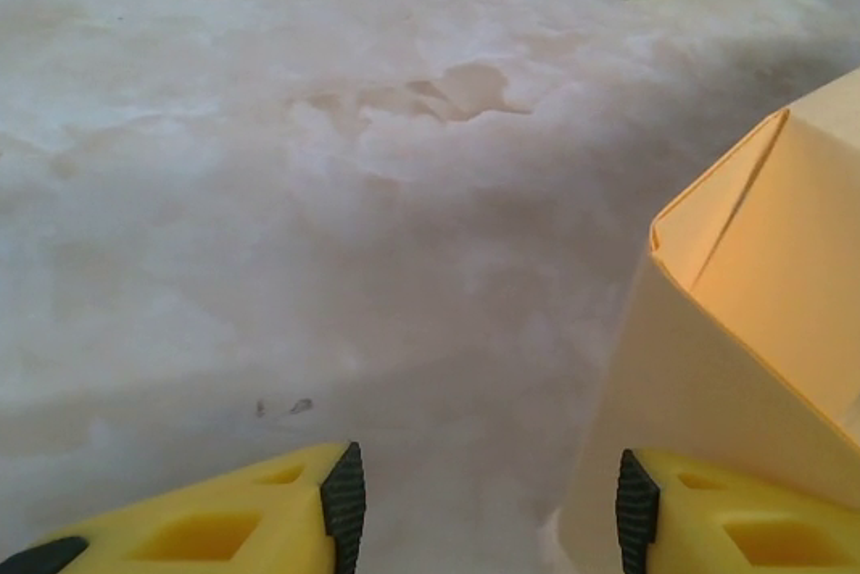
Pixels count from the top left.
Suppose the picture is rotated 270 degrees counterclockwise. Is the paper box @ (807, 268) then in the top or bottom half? Bottom
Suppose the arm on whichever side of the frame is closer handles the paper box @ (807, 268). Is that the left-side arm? No
